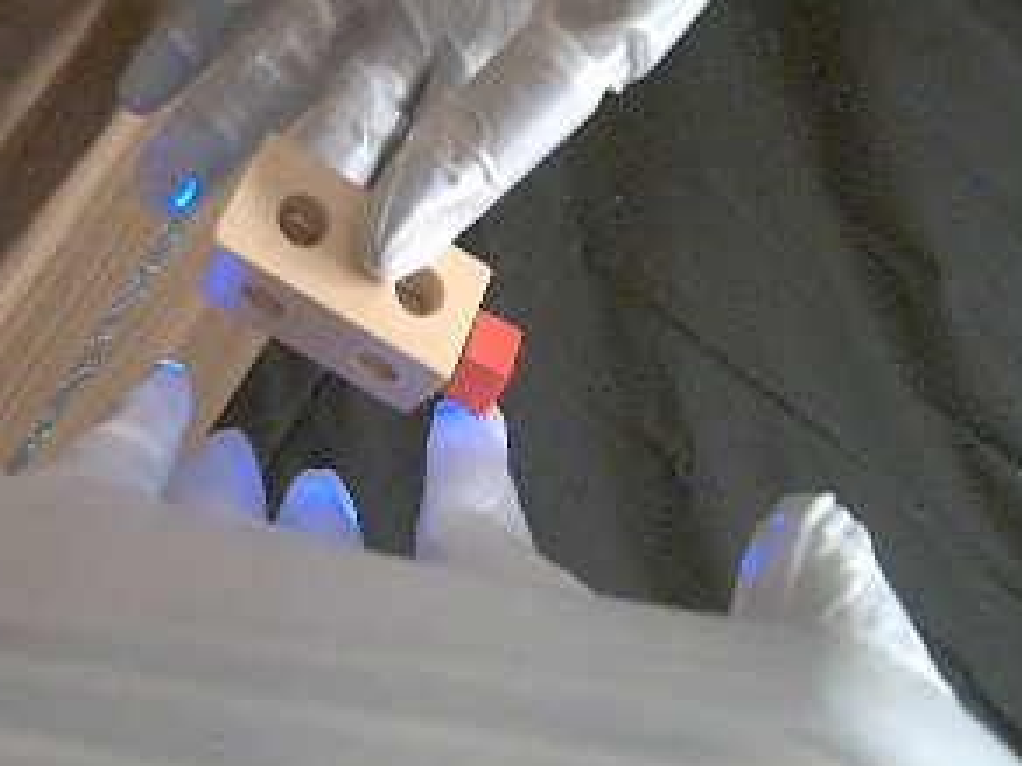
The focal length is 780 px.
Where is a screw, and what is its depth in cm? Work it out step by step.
Pixel: (477, 369)
Edges: (468, 406), (505, 323)
Apparent size = √((505 − 468)² + (406 − 323)²) = 91 px
True size ≈ 2.1 cm
Distance = focal length × true size ÷ apparent size = 780 × 2.1 ÷ 91 = 18.0 cm
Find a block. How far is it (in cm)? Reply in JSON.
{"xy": [358, 281], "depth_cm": 17.8}
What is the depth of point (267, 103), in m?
0.216
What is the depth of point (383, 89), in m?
0.208
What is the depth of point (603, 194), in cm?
66.5
